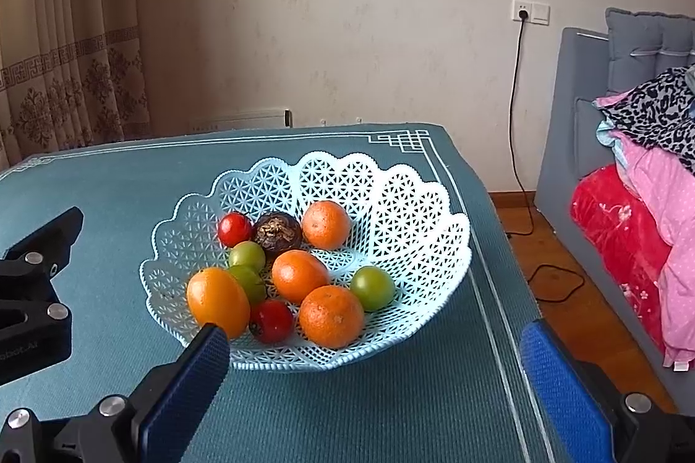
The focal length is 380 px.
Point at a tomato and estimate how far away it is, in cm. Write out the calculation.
Pixel: (270, 316)
Opposite edges: (255, 305), (286, 336)
Apparent span = √((286 − 255)² + (336 − 305)²) = 44 px
True span ≈ 2.7 cm
Distance from the camera = focal length × true span ÷ apparent span = 380 × 2.7 ÷ 44 = 23.3 cm
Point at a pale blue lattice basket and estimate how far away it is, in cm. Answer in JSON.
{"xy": [404, 227], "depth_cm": 30.0}
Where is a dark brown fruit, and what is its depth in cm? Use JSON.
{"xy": [277, 230], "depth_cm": 28.7}
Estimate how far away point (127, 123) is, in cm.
123.2
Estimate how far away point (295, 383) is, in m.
0.209
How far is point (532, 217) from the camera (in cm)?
170.3
